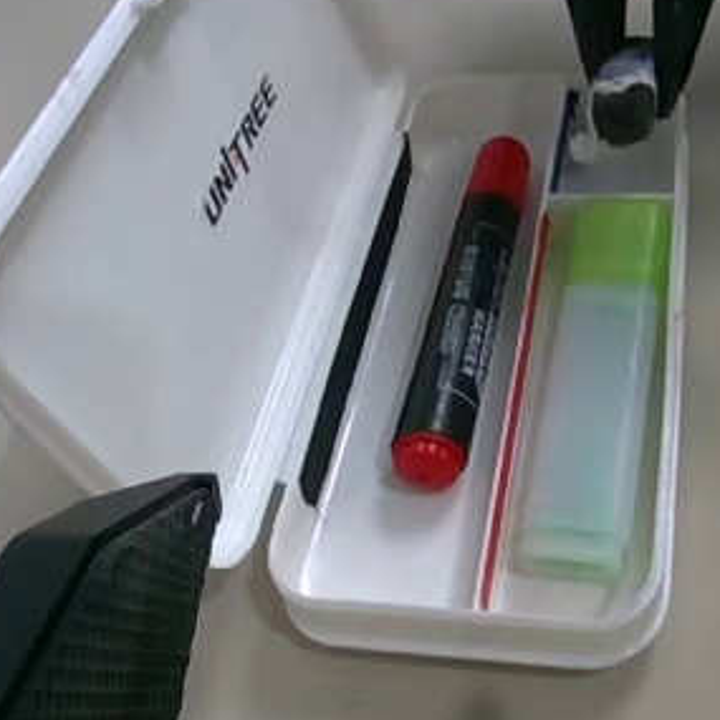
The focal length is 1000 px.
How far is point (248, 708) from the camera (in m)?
0.22
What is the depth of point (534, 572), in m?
0.23
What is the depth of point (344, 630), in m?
0.23
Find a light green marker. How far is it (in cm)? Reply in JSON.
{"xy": [600, 385], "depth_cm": 25.1}
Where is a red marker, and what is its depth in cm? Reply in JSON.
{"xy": [456, 319], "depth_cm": 25.8}
